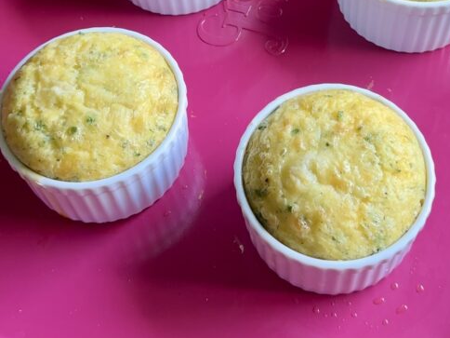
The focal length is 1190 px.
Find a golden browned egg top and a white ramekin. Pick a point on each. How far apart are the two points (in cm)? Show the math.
Golden browned egg top: pixel (335, 174), depth ≈ 53.1 cm
White ramekin: pixel (329, 268), depth ≈ 51.9 cm
Gap across the image ≈ 4.0 cm
Depth gap = 53.1 - 51.9 = 1.2 cm
Total distance = √(gap across the image² + depth gap²) = √(4.0² + 1.2²) = 4.2 cm
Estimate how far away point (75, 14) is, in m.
0.637
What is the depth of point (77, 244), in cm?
56.0
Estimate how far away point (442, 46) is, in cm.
62.1
